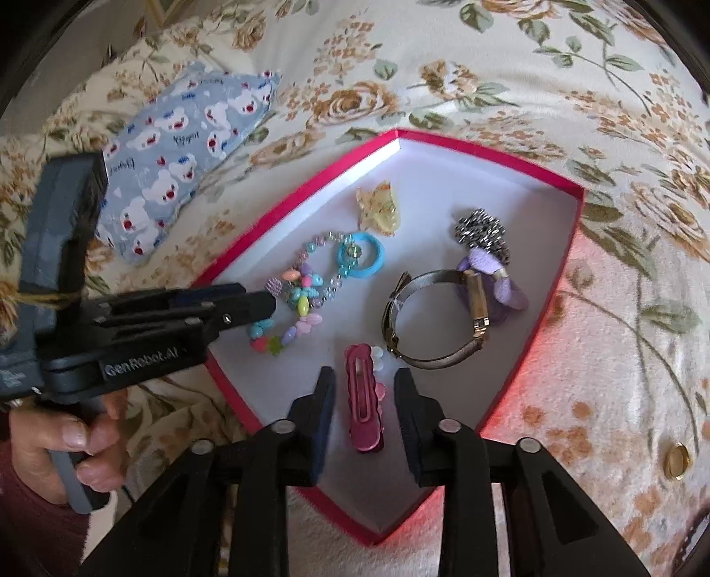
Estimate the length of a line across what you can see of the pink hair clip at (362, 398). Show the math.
Actual size ≈ 1.9 cm
Opposite edges: (347, 399), (384, 397)
Size in pixels = √((384 − 347)² + (399 − 397)²) = 37 px
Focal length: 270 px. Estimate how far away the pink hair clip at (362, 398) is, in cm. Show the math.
Distance = focal length × actual size ÷ size in pixels = 270 × 1.9 ÷ 37 = 13.9 cm
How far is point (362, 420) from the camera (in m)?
0.122
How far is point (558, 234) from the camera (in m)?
0.164
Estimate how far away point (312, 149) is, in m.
0.385
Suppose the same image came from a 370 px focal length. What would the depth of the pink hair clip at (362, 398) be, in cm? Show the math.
Distance = focal length × actual size ÷ size in pixels = 370 × 1.9 ÷ 37 = 19.0 cm
